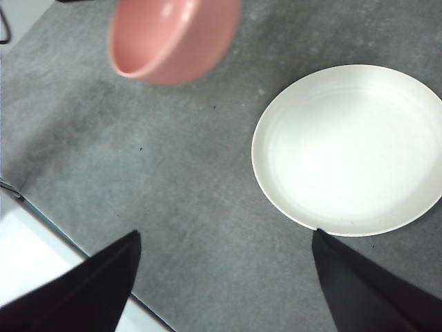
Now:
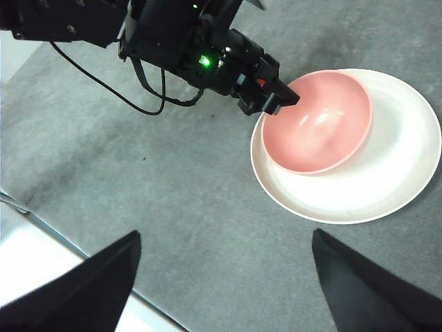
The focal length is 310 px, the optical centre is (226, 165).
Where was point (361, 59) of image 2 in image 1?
[377, 53]
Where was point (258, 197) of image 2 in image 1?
[257, 198]
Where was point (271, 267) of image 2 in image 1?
[266, 274]
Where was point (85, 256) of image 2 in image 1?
[77, 249]
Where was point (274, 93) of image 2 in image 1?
moved
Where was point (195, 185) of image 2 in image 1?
[192, 181]
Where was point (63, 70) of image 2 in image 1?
[61, 47]
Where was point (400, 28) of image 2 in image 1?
[421, 20]
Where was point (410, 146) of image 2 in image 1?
[423, 155]
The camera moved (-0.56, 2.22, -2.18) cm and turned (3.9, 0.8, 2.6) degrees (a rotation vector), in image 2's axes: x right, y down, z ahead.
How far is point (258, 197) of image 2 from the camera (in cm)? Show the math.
Match in image 1: (257, 198)
Lens distortion: small
Corrected for the turn = (257, 198) rotated by (-3.9, -0.8, -2.6) degrees = (255, 218)
Disparity in y = 218 - 197 = 21 px
Pixels from centre = 218 - 165 = 53 px
Depth = (focal length × move down - pixels from centre × move ahead) / disparity = (310 × 2.22 - 53 × (-2.18)) / 21 = (688.2 - (-115.54)) / 21 = 803.74 / 21 = 38.3 cm
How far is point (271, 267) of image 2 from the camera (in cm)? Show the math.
Match in image 1: (266, 274)
Lens distortion: small
Corrected for the turn = (266, 274) rotated by (-3.9, -0.8, -2.6) degrees = (268, 296)
Disparity in y = 296 - 267 = 29 px
Pixels from centre = 296 - 165 = 131 px
Depth = (focal length × move down - pixels from centre × move ahead) / disparity = (310 × 2.22 - 131 × (-2.18)) / 29 = (688.2 - (-285.58)) / 29 = 973.78 / 29 = 33.6 cm
